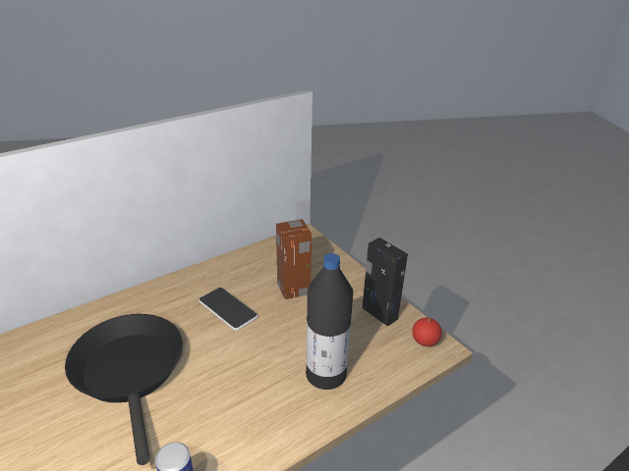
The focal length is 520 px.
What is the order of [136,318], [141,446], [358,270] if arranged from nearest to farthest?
[141,446] → [136,318] → [358,270]

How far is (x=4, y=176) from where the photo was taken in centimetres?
104.7

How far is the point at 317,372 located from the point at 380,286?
265 millimetres

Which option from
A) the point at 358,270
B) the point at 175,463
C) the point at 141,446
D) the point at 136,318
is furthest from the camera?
the point at 358,270

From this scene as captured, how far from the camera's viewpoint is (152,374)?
3.602ft

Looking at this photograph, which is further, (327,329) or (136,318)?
(136,318)

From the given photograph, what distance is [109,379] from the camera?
1084 millimetres

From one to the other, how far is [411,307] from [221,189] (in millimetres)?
584

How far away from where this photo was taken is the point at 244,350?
3.824ft

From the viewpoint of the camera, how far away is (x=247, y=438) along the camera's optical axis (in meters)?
0.980

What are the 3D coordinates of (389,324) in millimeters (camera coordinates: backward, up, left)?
(-1242, -214, -181)

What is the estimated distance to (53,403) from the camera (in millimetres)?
1034

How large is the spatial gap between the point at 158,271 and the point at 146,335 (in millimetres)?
234

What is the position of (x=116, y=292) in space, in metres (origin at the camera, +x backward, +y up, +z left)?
(-1.321, -0.148, 0.509)

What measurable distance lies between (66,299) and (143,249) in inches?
8.61

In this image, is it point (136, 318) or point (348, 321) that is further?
point (136, 318)

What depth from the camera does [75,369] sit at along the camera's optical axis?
3.537ft

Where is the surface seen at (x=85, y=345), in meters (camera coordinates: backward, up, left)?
(-1.129, -0.243, 0.505)

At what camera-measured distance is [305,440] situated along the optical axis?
98.0cm

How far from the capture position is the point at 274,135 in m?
1.394

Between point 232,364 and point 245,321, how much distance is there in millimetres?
129

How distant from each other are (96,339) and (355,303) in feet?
2.019
